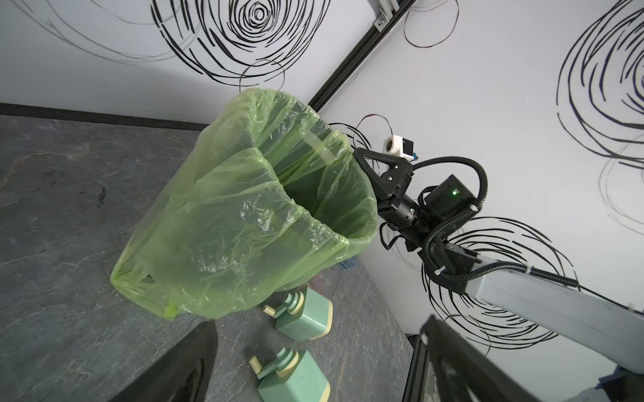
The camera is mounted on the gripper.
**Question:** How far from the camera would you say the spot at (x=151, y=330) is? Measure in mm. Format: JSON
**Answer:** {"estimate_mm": 271}

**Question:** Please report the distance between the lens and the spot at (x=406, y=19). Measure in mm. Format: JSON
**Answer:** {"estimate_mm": 564}

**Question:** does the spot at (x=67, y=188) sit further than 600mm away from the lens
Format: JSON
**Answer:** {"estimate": false}

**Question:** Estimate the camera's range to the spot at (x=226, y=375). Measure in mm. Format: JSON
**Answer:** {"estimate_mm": 304}

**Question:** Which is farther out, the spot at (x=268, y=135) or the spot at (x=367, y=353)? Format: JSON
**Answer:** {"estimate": "spot at (x=367, y=353)"}

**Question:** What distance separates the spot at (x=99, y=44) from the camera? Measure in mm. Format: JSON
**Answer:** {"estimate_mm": 308}

